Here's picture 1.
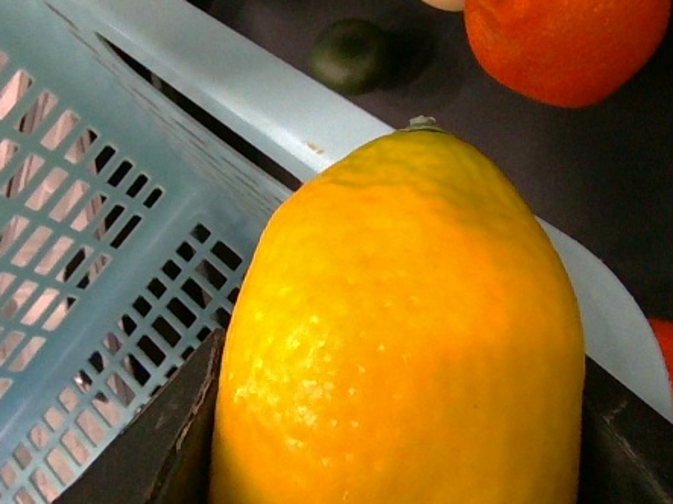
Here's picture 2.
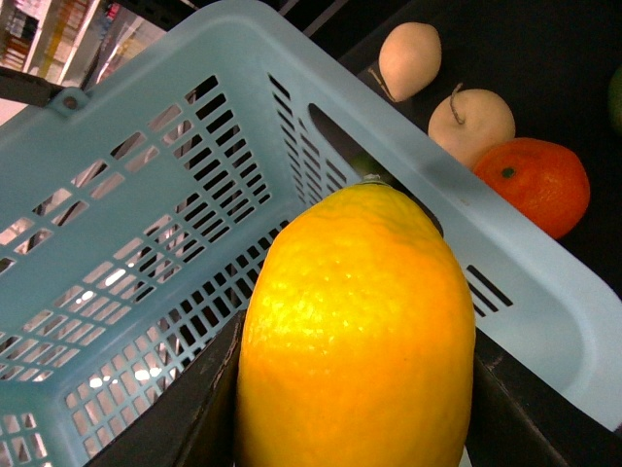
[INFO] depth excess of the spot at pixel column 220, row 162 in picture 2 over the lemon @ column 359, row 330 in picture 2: 255 mm
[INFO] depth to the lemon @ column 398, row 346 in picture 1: 68 mm
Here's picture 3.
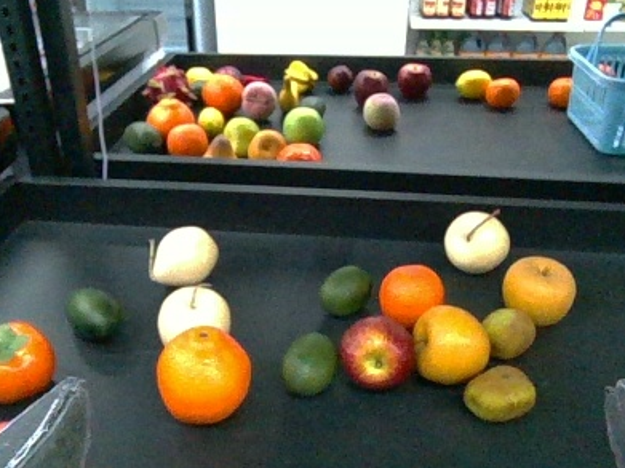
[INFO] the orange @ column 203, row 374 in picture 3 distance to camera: 620 mm
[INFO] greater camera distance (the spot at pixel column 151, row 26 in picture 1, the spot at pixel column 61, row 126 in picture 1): the spot at pixel column 61, row 126 in picture 1
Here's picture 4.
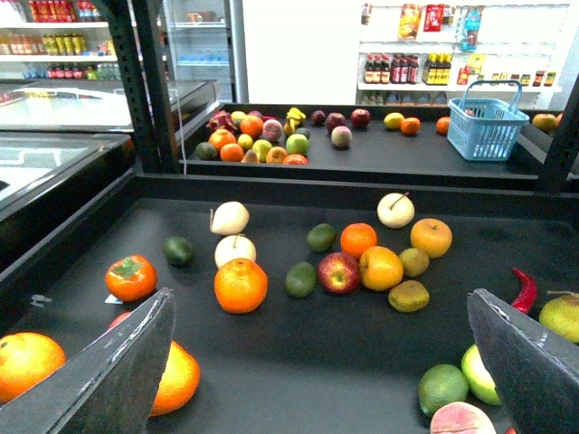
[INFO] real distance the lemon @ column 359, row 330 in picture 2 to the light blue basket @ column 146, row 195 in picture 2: 240 mm
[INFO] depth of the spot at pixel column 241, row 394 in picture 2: 76 mm
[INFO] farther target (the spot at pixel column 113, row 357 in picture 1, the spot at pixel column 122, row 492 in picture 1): the spot at pixel column 113, row 357 in picture 1
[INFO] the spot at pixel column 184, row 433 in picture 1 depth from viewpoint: 71 mm
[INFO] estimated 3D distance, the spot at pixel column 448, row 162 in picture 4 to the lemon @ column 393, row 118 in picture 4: 442 mm
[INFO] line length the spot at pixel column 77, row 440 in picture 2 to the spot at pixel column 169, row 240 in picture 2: 194 mm
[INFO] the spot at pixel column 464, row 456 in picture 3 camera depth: 627 mm
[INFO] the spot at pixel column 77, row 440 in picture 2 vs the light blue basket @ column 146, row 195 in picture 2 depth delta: 64 mm
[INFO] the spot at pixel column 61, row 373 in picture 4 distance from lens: 69 mm
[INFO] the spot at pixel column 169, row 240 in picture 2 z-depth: 320 mm
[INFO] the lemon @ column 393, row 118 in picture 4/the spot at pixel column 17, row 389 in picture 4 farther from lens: the lemon @ column 393, row 118 in picture 4
